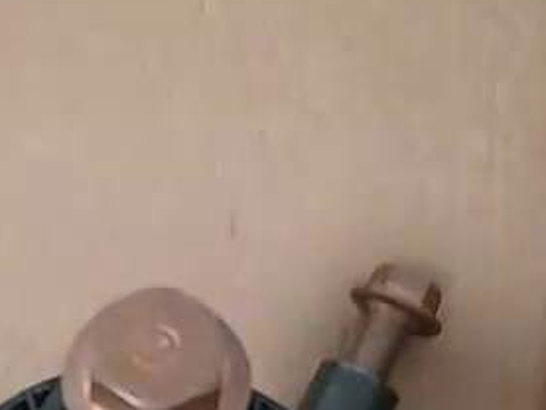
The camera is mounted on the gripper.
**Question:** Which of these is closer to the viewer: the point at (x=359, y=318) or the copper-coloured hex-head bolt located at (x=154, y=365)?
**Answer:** That's the copper-coloured hex-head bolt located at (x=154, y=365).

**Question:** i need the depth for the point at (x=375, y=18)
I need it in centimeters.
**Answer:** I'd say 24.3 centimeters.

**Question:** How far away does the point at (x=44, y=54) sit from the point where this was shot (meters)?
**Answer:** I'd say 0.236 meters.

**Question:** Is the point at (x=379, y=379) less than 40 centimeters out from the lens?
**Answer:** yes

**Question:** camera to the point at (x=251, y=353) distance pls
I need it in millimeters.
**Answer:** That's 204 millimeters.

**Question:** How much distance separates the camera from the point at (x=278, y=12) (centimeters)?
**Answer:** It's roughly 24.3 centimeters from the lens.

